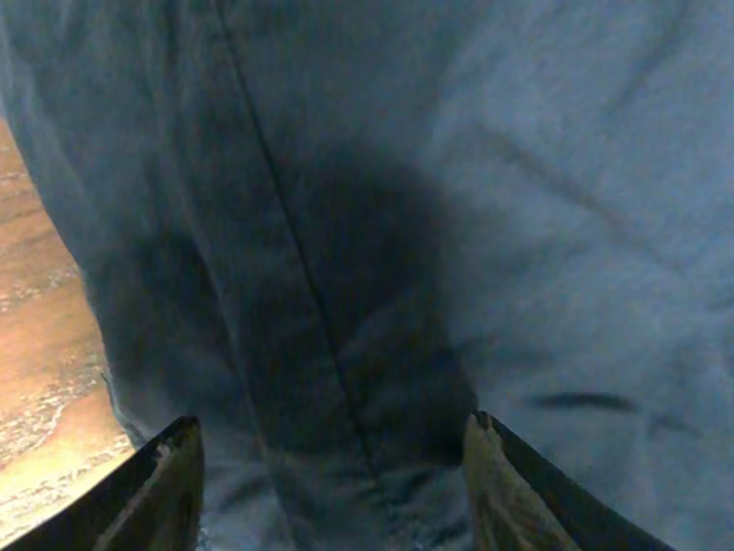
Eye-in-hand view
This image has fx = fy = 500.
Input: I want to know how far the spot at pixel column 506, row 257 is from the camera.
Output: Around 12.7 centimeters.
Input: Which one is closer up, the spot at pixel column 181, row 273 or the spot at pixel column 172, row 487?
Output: The spot at pixel column 172, row 487.
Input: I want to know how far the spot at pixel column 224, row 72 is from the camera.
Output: Around 11.2 centimeters.
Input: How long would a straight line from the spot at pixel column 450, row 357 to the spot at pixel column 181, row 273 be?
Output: Around 6.7 centimeters.
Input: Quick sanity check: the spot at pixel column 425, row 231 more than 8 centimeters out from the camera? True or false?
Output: True.
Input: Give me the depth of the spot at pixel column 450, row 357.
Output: Around 12.2 centimeters.
